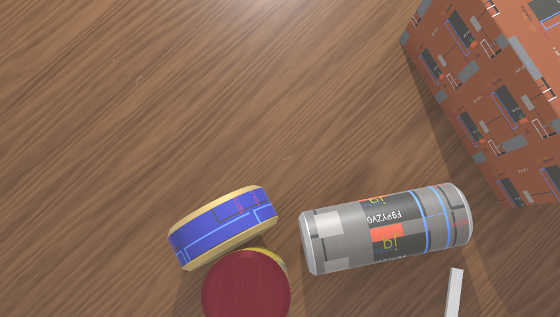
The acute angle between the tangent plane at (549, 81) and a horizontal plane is 0 deg.
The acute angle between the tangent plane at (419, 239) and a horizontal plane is 31 deg.
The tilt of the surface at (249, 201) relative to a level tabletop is 43 deg.
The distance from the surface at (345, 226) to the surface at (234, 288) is 119 mm.
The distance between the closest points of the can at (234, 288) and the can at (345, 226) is 18 mm.
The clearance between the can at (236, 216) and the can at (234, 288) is 5 mm.
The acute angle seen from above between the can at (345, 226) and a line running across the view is 11 deg.
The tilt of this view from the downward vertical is 10 deg.
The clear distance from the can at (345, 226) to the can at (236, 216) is 18 mm.
